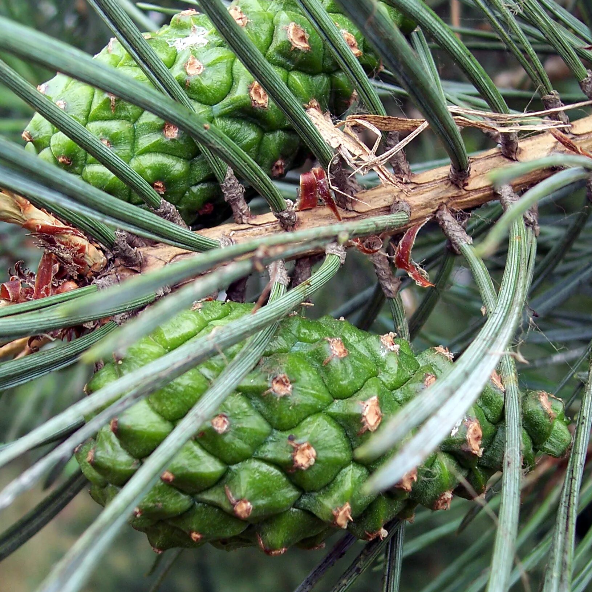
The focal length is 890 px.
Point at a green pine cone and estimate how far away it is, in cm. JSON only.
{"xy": [296, 438], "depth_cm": 7.9}
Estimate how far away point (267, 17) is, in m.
0.094
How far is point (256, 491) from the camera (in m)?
0.078
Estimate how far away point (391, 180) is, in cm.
9.5
